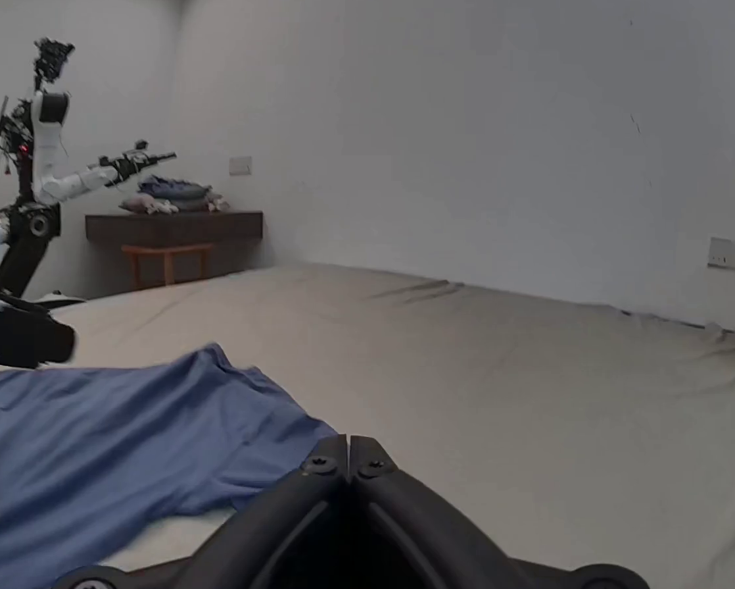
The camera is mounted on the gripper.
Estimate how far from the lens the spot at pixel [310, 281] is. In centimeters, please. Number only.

130.5

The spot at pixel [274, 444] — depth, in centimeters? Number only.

41.3

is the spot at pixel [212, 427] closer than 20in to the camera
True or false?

true

